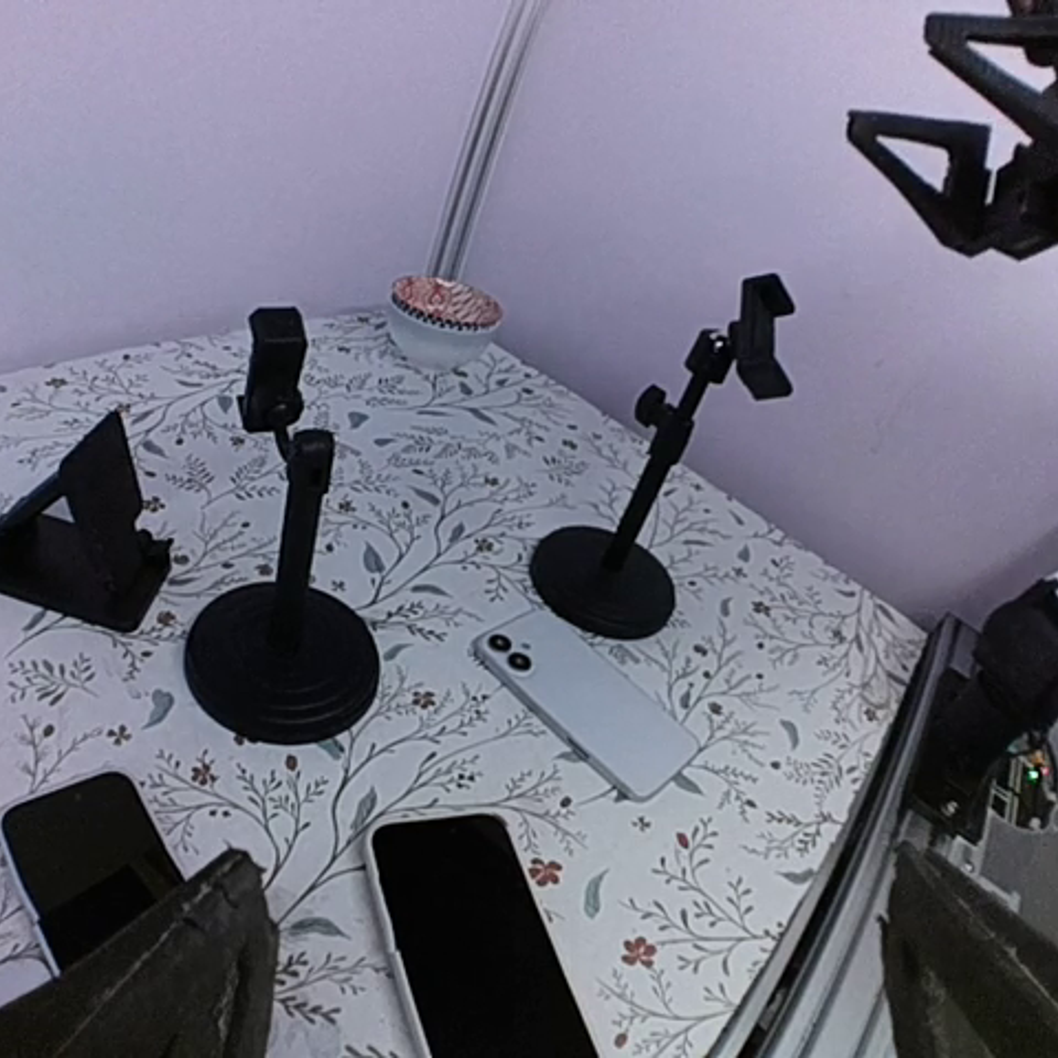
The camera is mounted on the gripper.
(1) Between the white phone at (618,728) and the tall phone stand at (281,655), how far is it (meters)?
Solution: 0.203 m.
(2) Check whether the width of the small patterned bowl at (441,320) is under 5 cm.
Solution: No.
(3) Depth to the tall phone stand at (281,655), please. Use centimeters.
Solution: 38.1 cm.
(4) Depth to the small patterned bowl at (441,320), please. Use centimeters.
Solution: 69.9 cm.
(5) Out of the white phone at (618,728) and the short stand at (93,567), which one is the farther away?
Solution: The white phone.
